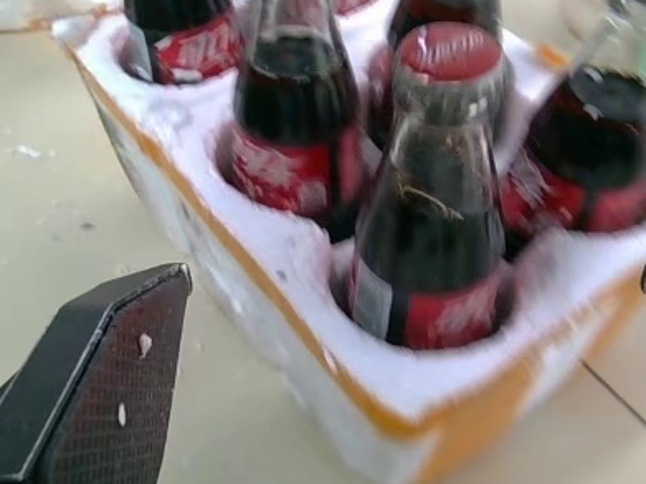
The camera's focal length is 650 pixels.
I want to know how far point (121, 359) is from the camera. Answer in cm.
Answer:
7.5
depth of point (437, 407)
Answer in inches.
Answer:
7.4
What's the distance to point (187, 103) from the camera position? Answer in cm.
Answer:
27.2
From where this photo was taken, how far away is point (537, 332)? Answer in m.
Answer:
0.207
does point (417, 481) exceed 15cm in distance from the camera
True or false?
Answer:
True.
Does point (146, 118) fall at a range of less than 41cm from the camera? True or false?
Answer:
True.
